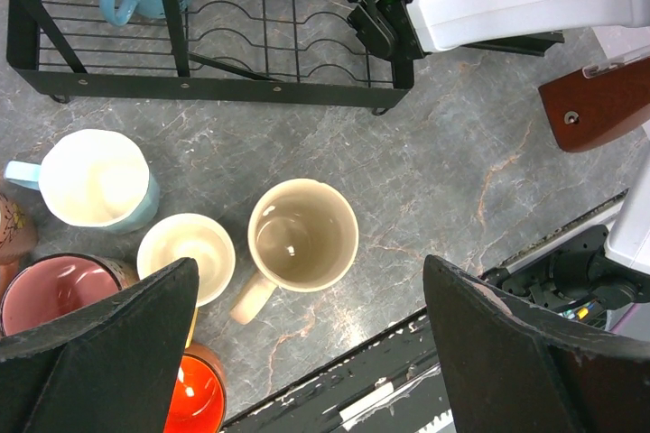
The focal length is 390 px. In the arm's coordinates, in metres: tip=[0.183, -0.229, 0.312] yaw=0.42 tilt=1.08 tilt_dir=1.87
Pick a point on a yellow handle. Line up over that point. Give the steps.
Yellow handle: pixel (258, 289)
Where the gripper would land: (262, 279)
Gap right in the image ≈ -0.004 m
Gap up in the image ≈ -0.008 m
Image right, in the arm's axes = (cos(yaw), sin(yaw)) = (cos(0.42), sin(0.42)) = (0.913, 0.408)
Image up, in the arm's axes = (-sin(yaw), cos(yaw)) = (-0.408, 0.913)
Move = gap right · image right + gap up · image up = -0.004 · (0.913, 0.408) + (-0.008) · (-0.408, 0.913) = (0.000, -0.009) m
Target = tip + move = (0.183, -0.229) + (0.000, -0.009) = (0.183, -0.238) m
Distance to move = √(0.000² + (-0.009)²) = 0.009 m
Lined up before the move (within 0.02 m)? 0.009 < 0.02, so yes
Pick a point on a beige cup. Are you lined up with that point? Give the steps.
Beige cup: pixel (303, 225)
Where the gripper would land: (262, 279)
Gap right in the image ≈ 0.056 m
Gap up in the image ≈ 0.064 m
Image right, in the arm's axes = (cos(yaw), sin(yaw)) = (cos(0.42), sin(0.42)) = (0.913, 0.408)
Image up, in the arm's axes = (-sin(yaw), cos(yaw)) = (-0.408, 0.913)
Move = gap right · image right + gap up · image up = 0.056 · (0.913, 0.408) + 0.064 · (-0.408, 0.913) = (0.025, 0.081) m
Target = tip + move = (0.183, -0.229) + (0.025, 0.081) = (0.208, -0.148) m
Distance to move = √(0.025² + 0.081²) = 0.085 m
Lined up (within 0.02 m)? 0.085 ≥ 0.02, so no
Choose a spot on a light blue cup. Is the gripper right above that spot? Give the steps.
Light blue cup: pixel (93, 180)
Where the gripper would land: (262, 279)
Gap right in the image ≈ -0.163 m
Gap up in the image ≈ 0.100 m
Image right, in the arm's axes = (cos(yaw), sin(yaw)) = (cos(0.42), sin(0.42)) = (0.913, 0.408)
Image up, in the arm's axes = (-sin(yaw), cos(yaw)) = (-0.408, 0.913)
Move = gap right · image right + gap up · image up = -0.163 · (0.913, 0.408) + 0.100 · (-0.408, 0.913) = (-0.190, 0.025) m
Target = tip + move = (0.183, -0.229) + (-0.190, 0.025) = (-0.007, -0.204) m
Distance to move = √((-0.190)² + 0.025²) = 0.192 m
Lined up (within 0.02 m)? 0.192 ≥ 0.02, so no
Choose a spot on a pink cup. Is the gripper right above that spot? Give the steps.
Pink cup: pixel (67, 281)
Where the gripper would land: (262, 279)
Gap right in the image ≈ -0.182 m
Gap up in the image ≈ -0.001 m
Image right, in the arm's axes = (cos(yaw), sin(yaw)) = (cos(0.42), sin(0.42)) = (0.913, 0.408)
Image up, in the arm's axes = (-sin(yaw), cos(yaw)) = (-0.408, 0.913)
Move = gap right · image right + gap up · image up = -0.182 · (0.913, 0.408) + (-0.001) · (-0.408, 0.913) = (-0.166, -0.075) m
Target = tip + move = (0.183, -0.229) + (-0.166, -0.075) = (0.017, -0.304) m
Distance to move = √((-0.166)² + (-0.075)²) = 0.182 m
Lined up (within 0.02 m)? 0.182 ≥ 0.02, so no
